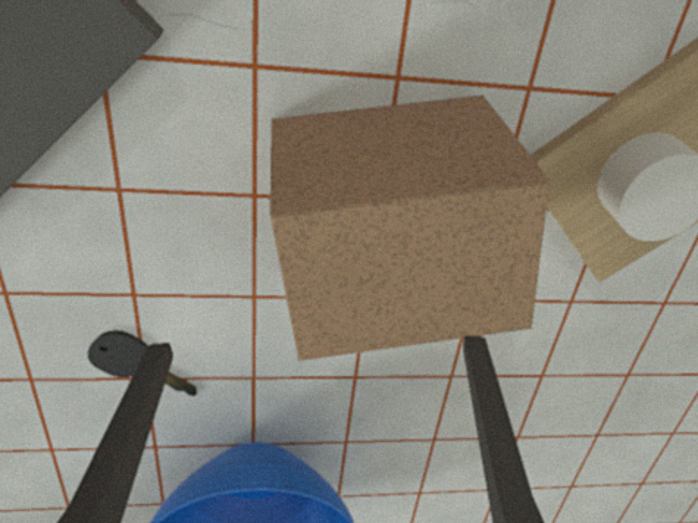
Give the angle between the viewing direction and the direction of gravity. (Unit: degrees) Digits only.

35

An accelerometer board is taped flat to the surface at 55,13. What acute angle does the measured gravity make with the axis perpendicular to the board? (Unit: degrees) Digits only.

0

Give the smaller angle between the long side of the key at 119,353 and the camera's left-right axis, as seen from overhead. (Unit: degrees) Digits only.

45

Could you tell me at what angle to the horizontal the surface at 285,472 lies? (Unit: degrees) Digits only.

66

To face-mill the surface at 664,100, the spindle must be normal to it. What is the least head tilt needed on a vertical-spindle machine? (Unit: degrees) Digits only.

0

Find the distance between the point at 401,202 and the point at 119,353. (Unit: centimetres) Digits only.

18.5

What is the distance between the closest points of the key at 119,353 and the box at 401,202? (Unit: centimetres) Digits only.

9.2

